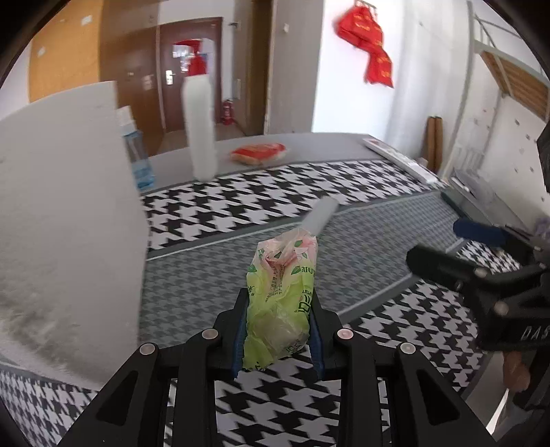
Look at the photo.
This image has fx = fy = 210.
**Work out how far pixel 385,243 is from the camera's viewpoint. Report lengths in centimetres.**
approx. 20 centimetres

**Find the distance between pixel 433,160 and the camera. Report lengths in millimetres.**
approx. 1686 millimetres

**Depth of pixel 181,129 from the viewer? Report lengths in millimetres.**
approx. 3014 millimetres

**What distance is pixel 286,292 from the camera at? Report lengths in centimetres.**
approx. 10 centimetres

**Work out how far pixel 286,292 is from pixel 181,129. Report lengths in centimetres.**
approx. 386 centimetres

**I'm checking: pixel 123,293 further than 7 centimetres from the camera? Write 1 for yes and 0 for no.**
1

